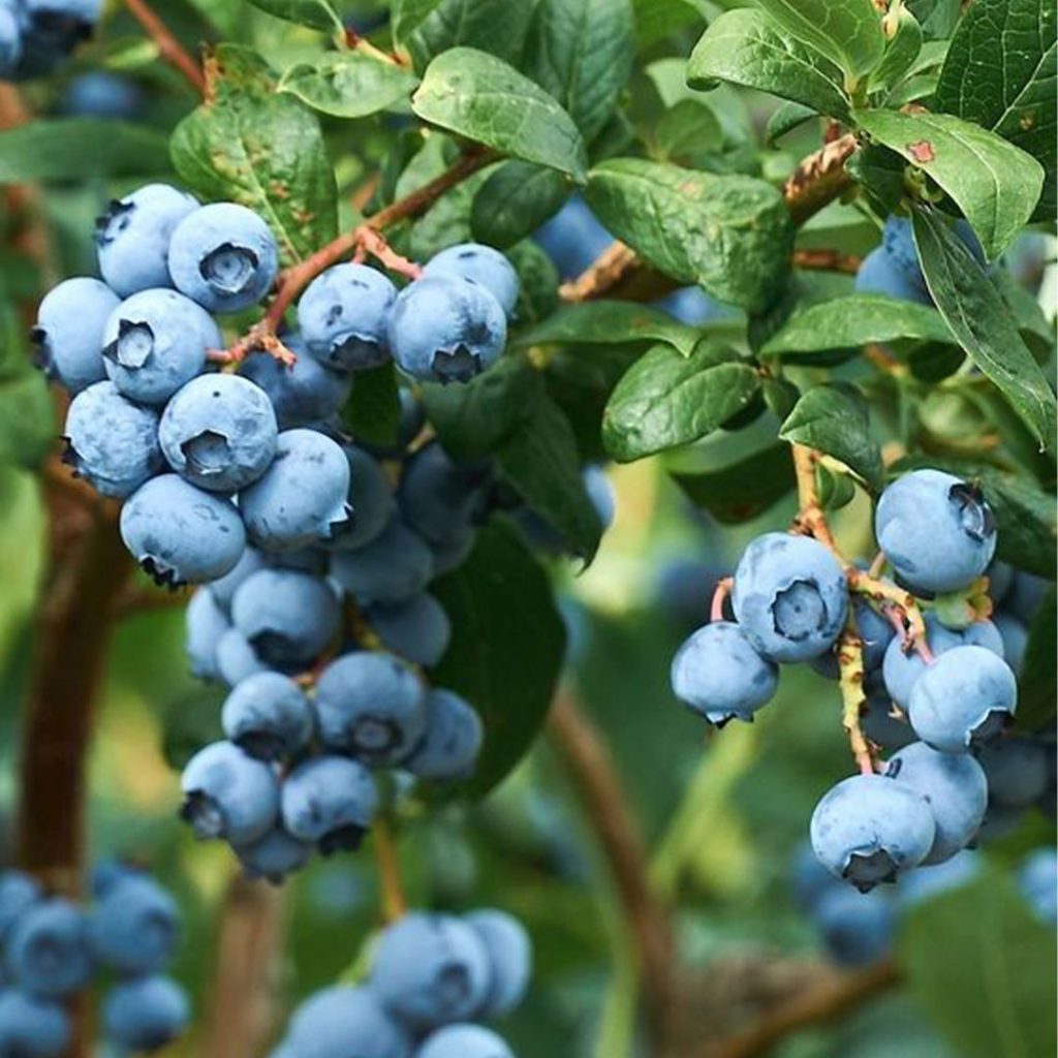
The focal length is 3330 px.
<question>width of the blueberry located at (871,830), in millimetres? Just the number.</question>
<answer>15</answer>
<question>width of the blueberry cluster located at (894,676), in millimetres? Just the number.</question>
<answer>46</answer>
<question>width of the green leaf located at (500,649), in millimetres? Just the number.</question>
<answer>19</answer>
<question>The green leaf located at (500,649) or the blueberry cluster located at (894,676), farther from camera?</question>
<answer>green leaf</answer>
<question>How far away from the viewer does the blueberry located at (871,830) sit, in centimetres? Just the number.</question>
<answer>40.3</answer>
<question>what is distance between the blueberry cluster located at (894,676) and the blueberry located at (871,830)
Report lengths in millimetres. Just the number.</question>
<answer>22</answer>
